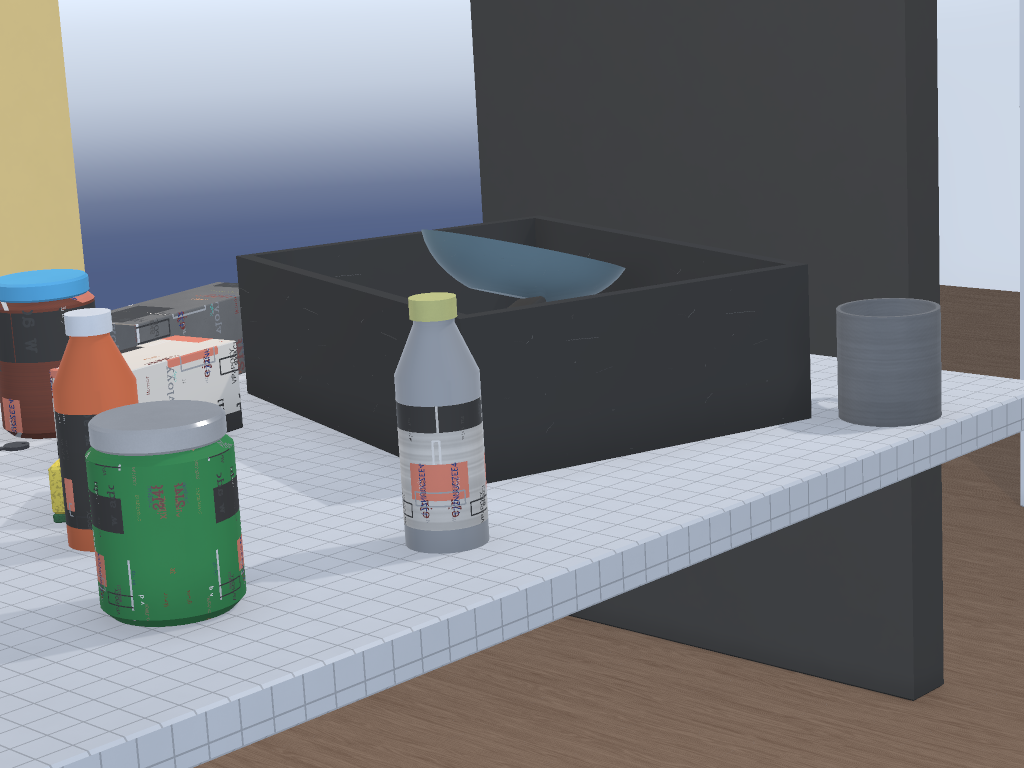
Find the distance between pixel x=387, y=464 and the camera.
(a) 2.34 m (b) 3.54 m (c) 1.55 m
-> (c)
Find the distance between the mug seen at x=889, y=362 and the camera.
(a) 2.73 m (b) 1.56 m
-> (b)
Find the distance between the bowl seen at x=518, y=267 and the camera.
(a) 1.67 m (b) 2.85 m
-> (a)
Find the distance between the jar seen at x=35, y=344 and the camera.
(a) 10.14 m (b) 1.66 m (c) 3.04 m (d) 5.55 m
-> (b)
